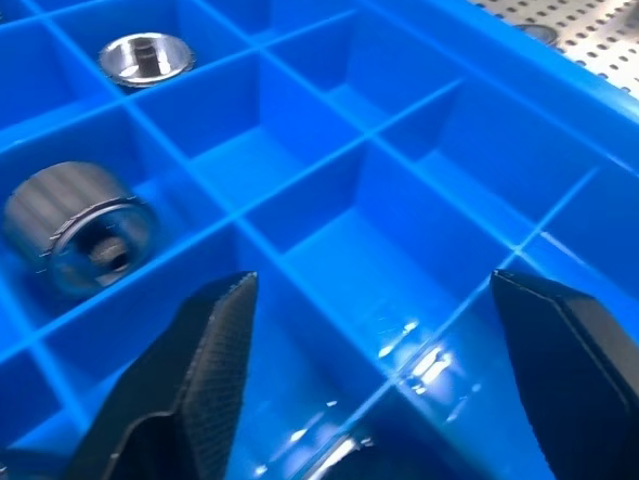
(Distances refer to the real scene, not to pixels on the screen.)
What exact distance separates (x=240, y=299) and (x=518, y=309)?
5.9 cm

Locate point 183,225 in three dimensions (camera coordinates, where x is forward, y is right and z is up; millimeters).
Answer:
(159, -50, 5)

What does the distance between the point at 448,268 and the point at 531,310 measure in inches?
2.68

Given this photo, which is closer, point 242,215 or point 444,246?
point 242,215

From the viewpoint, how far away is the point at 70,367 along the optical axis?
0.355ft

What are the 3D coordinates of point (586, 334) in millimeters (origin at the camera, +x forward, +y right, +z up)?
(67, 43, -15)

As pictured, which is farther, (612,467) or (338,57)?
(338,57)

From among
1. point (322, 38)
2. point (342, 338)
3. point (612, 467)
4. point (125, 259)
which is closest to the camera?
point (612, 467)

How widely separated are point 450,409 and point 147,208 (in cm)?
11.4

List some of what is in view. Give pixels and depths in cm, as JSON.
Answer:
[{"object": "ribbed roller", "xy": [76, 223], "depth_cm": 12.0}]

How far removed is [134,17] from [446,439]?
0.631ft

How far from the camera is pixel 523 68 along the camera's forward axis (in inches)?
5.73

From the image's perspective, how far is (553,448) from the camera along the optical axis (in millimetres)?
72

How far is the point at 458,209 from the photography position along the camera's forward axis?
0.13m

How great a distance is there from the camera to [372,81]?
19.7cm

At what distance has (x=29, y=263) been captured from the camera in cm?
12.5

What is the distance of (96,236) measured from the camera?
12.9cm

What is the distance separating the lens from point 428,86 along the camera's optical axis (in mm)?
176
